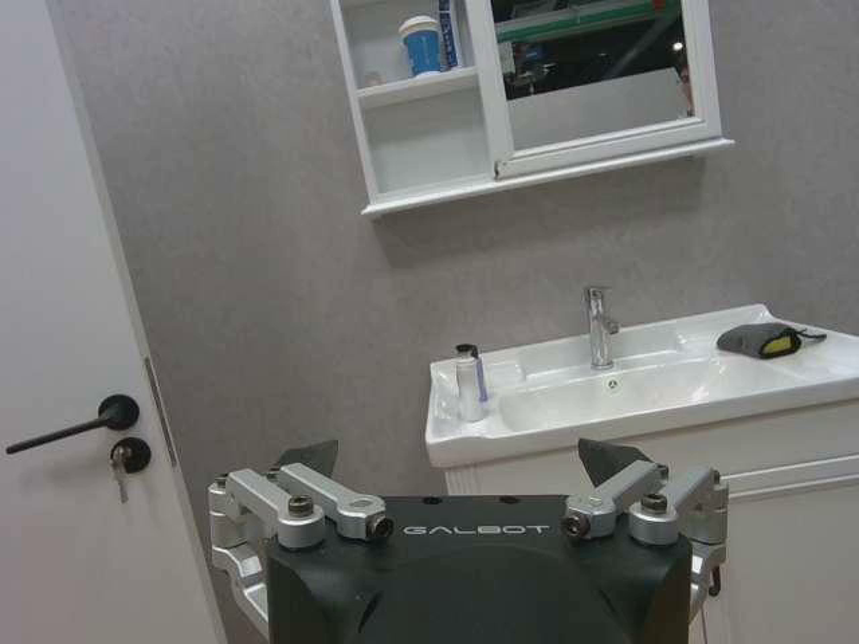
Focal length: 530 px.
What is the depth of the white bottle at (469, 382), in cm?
102.0
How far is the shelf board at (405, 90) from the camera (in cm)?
114.5
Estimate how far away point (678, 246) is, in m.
1.237
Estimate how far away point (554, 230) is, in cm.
123.9
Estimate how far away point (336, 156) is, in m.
1.232
